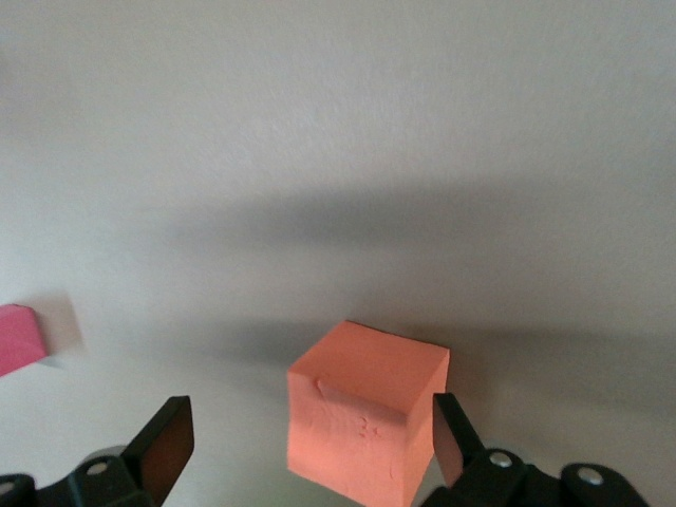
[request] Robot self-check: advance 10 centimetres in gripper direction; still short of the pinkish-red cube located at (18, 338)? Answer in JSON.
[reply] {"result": true}
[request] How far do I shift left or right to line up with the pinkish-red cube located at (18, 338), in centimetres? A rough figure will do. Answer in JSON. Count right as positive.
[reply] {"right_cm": -27}
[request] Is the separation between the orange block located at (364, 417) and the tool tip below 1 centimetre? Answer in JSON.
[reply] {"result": false}
